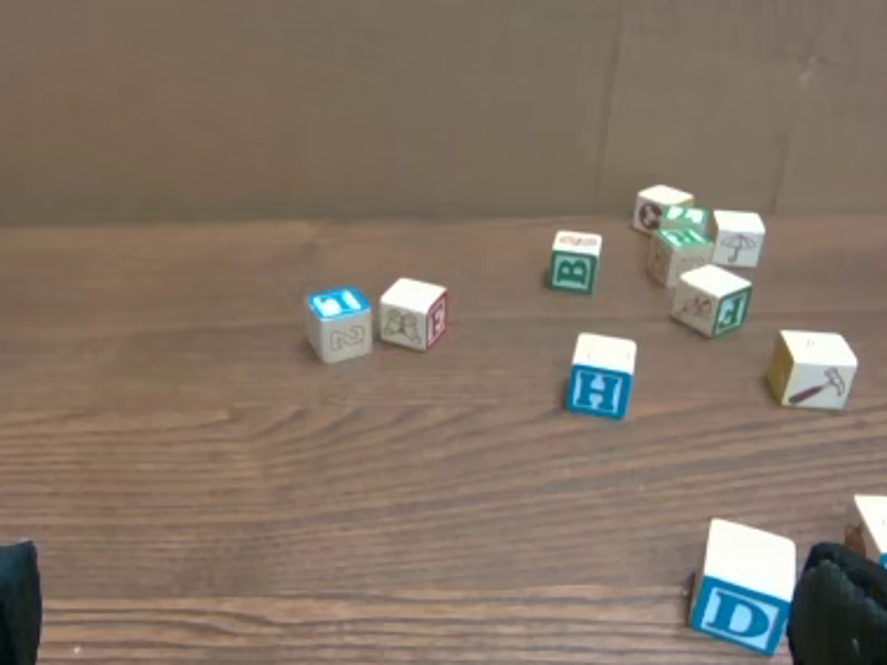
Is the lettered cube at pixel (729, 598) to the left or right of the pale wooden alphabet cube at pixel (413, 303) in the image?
right

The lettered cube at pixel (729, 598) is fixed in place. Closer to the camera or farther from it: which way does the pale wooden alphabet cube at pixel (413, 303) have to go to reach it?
closer

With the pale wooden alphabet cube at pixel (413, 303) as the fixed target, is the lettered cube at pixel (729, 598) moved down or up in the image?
up

